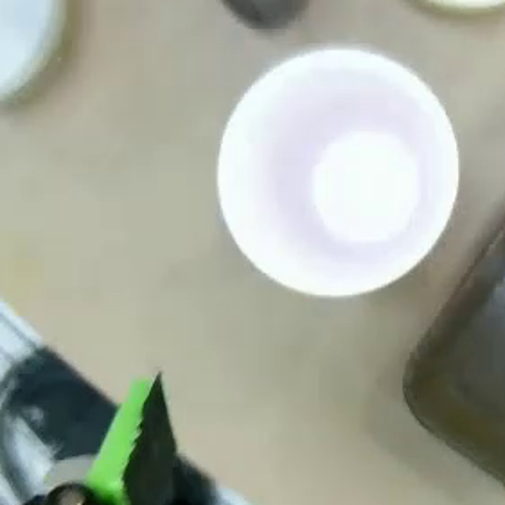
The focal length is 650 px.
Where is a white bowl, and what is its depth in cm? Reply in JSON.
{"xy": [340, 148], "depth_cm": 36.0}
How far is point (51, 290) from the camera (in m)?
0.399
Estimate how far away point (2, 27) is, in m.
0.370
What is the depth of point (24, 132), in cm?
40.0
